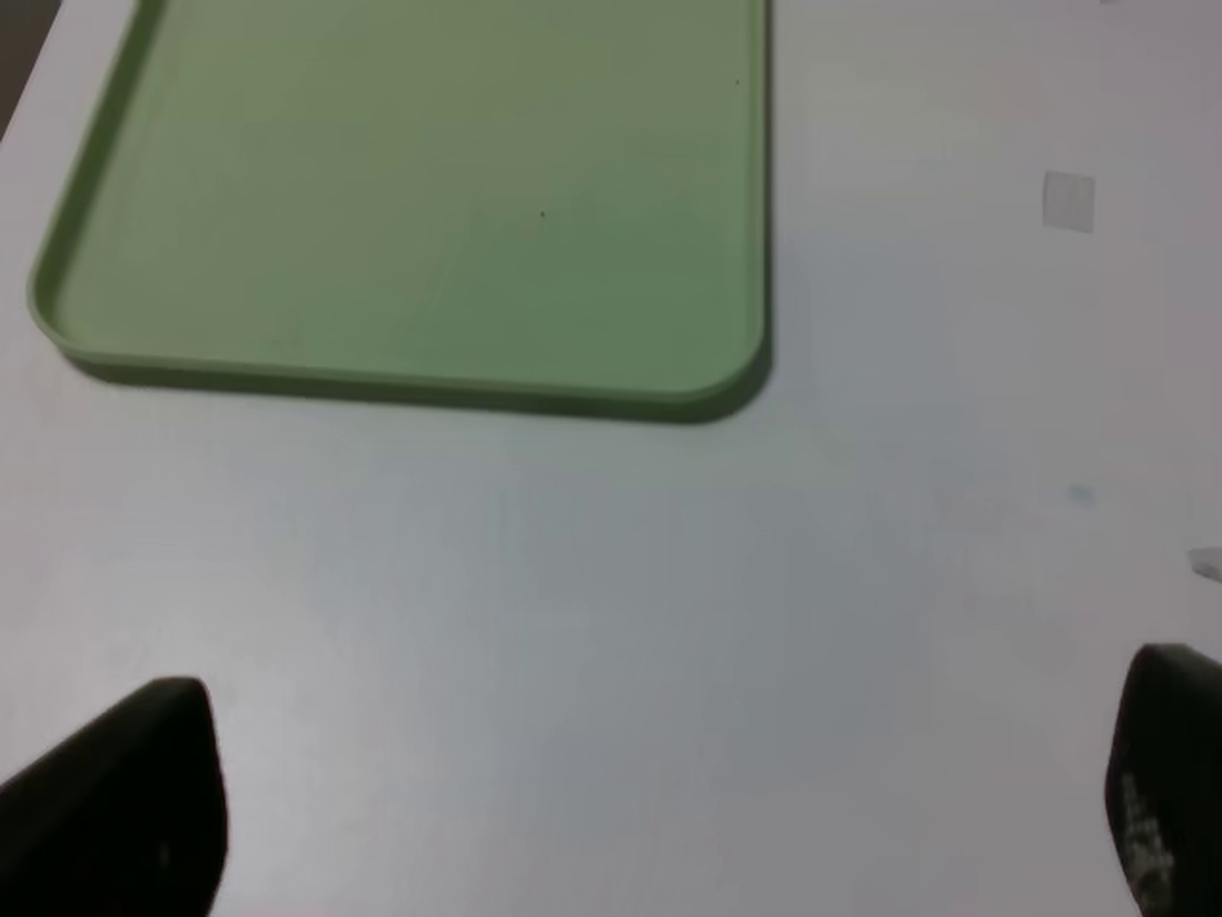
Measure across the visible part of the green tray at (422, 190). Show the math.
Actual size ≈ 27.1 cm
Opposite edges: (56, 211), (770, 211)
Size in pixels = 770 − 56 = 714 px
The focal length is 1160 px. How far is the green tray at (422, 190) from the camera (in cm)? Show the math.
Depth = focal length × actual size ÷ size in pixels = 1160 × 27.1 ÷ 714 = 44.0 cm
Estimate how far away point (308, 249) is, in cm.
44.4
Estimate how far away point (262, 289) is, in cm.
43.4
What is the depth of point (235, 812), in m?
0.34
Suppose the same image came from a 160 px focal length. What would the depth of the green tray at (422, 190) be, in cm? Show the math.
Depth = focal length × actual size ÷ size in pixels = 160 × 27.1 ÷ 714 = 6.1 cm
